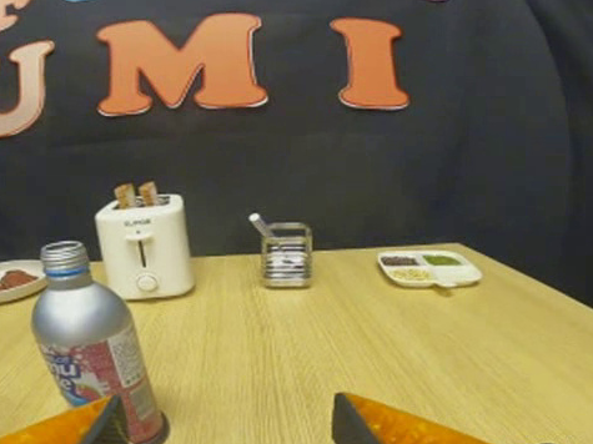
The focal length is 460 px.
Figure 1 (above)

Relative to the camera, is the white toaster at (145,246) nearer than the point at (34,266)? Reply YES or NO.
YES

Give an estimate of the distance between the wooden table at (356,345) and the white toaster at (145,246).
Around 26.9cm, point to point.

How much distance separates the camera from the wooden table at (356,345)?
I'd say 37.0cm.

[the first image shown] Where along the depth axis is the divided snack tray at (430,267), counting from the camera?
Somewhere near 58.6cm.

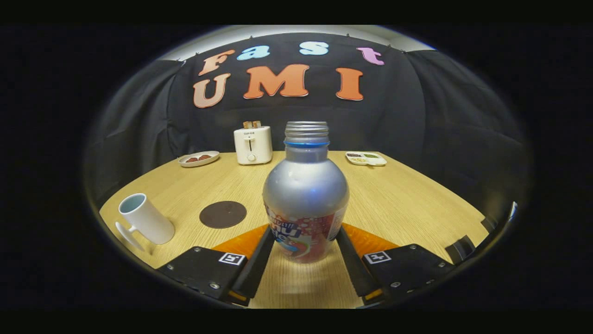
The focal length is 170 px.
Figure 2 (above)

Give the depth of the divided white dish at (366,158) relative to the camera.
It's 53.5cm away.

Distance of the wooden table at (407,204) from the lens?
About 26.9cm.

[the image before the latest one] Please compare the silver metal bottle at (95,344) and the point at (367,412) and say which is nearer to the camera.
The point at (367,412) is the nearer one.

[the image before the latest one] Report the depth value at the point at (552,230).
About 83.1cm from the camera.

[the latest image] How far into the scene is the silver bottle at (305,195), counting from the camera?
Depth: 9.5cm.

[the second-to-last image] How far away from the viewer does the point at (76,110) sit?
About 72.0cm from the camera.

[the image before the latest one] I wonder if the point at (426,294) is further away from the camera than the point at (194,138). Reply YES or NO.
NO

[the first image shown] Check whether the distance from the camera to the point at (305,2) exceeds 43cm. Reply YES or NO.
YES

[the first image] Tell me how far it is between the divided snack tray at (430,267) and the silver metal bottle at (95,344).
Roughly 48.4cm.

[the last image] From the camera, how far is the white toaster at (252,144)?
I'd say 45.4cm.

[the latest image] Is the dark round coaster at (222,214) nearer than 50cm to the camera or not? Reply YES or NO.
YES

